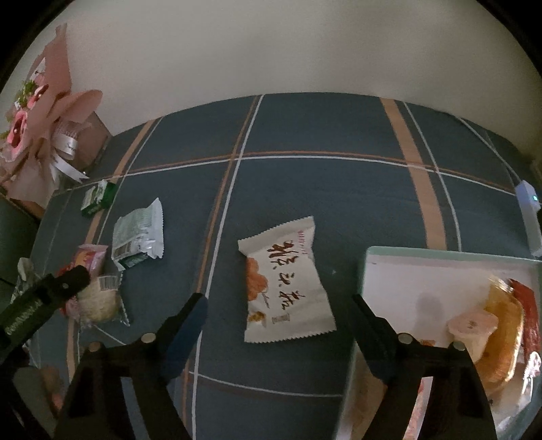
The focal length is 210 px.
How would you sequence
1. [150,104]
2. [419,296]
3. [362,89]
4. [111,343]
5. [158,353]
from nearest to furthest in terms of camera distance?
[158,353]
[419,296]
[111,343]
[362,89]
[150,104]

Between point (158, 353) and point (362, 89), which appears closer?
point (158, 353)

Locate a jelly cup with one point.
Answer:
[474,325]

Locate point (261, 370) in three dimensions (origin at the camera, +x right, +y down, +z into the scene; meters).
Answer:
(-0.010, 0.103, 0.140)

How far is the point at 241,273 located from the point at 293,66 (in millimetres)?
305

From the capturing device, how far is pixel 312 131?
0.752 ft

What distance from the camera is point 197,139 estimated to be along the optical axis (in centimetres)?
25.8

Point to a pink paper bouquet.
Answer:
[41, 102]

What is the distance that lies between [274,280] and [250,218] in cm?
6.9

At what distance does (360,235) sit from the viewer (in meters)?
0.170

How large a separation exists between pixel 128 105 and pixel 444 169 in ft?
1.829

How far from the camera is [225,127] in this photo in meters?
0.259

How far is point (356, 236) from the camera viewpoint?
0.560 feet

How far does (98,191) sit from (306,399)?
36.6 cm

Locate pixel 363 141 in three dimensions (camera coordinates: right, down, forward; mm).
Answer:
(106, -116, 213)

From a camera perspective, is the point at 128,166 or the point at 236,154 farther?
the point at 128,166

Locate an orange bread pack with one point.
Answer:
(501, 332)

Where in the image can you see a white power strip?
(528, 210)

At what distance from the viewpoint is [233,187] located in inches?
8.30

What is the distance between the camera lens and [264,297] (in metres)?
0.148

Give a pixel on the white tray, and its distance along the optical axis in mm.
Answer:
(373, 257), 148 mm

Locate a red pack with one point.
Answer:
(528,311)

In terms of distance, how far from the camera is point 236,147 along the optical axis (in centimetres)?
23.6
